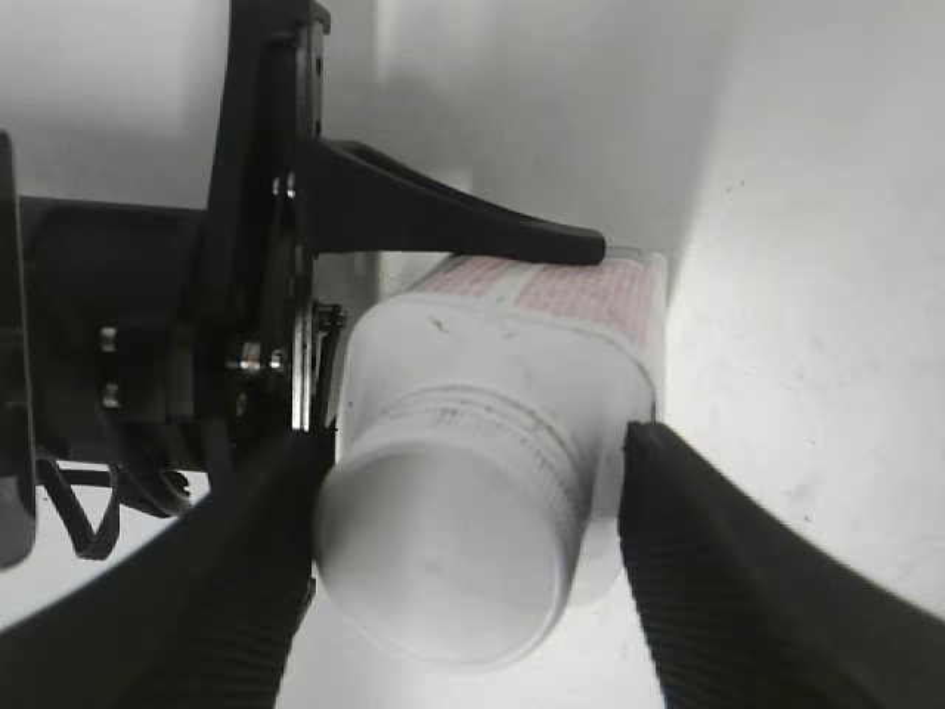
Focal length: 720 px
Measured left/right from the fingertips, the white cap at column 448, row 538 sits 3 mm left.
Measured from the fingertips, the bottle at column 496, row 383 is 22 mm away.
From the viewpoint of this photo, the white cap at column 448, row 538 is 95 mm away.
